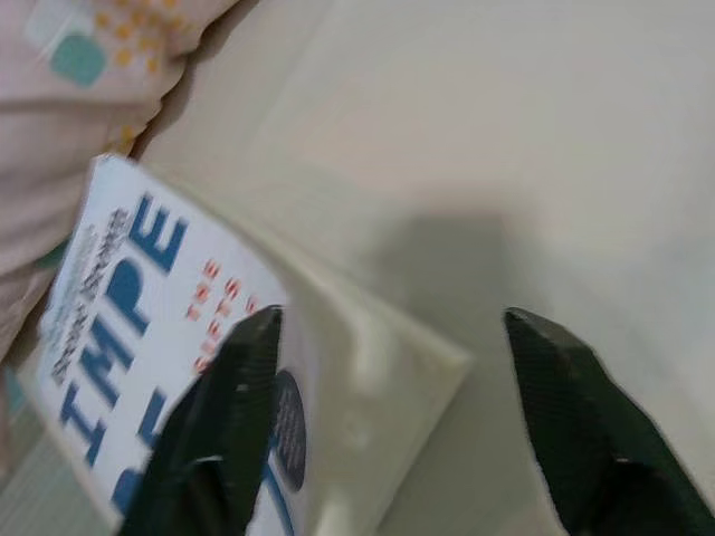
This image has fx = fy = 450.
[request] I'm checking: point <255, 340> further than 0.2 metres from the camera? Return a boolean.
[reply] false
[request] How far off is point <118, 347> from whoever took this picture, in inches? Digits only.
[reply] 8.2
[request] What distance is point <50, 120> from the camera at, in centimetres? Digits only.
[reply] 24.3
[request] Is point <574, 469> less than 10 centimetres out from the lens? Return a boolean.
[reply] true
